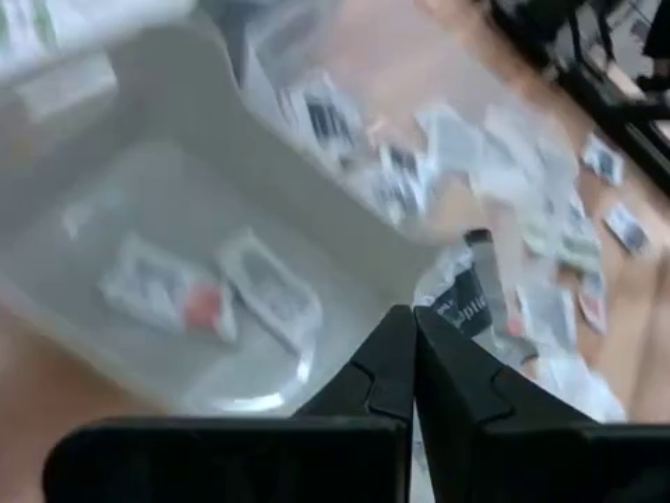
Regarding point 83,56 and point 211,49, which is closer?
point 83,56

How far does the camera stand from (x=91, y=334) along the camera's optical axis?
0.203 meters

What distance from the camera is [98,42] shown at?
18.0 cm

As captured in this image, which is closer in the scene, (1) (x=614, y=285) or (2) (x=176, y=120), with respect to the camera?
(2) (x=176, y=120)

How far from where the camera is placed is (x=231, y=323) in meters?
0.229

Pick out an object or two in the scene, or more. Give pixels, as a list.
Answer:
- dark-printed packet [469,296]

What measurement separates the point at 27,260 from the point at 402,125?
0.265 metres

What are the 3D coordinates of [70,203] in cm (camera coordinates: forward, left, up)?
(22.5, 12.6, 2.3)

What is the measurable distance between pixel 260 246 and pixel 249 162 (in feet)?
0.153

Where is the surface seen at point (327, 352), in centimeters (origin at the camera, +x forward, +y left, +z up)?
(24.5, 0.4, -5.5)

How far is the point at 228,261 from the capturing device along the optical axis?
24.5 centimetres

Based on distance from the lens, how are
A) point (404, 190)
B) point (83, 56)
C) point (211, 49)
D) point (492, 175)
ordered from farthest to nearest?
point (492, 175) > point (404, 190) > point (211, 49) > point (83, 56)

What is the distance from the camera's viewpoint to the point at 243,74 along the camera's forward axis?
8.61 inches

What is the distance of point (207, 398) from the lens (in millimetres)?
209

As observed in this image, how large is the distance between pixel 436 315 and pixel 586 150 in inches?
18.41

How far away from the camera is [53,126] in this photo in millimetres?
224

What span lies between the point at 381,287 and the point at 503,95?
287 millimetres

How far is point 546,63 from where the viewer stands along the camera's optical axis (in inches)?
19.67
